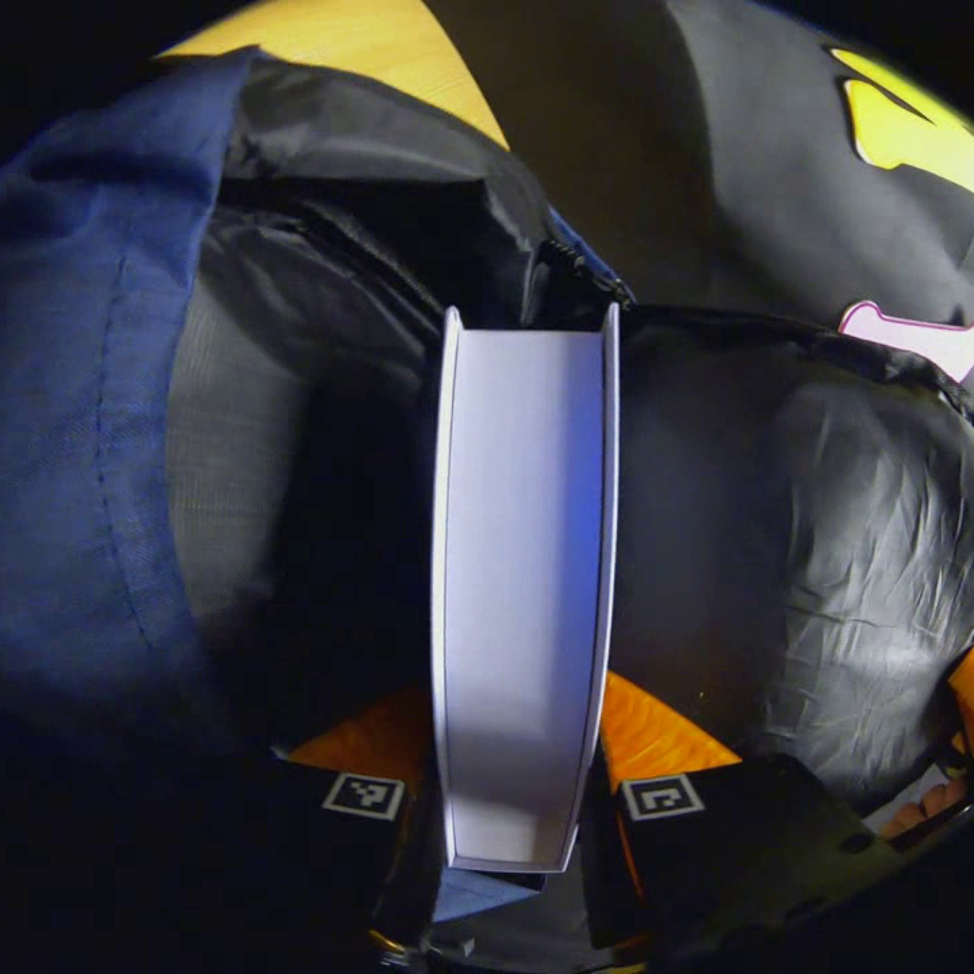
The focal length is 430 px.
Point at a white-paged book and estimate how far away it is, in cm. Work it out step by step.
Position in the image: (520, 541)
Endpoints: (432, 587), (613, 591)
Size in pixels = sqrt((613 - 432)**2 + (591 - 587)**2) = 181 px
Physical size ~ 3.8 cm
Distance = focal length * physical size / size in pixels = 430 * 3.8 / 181 = 9.0 cm
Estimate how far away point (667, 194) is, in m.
0.306
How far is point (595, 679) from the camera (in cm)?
8.5
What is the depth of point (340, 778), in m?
0.062
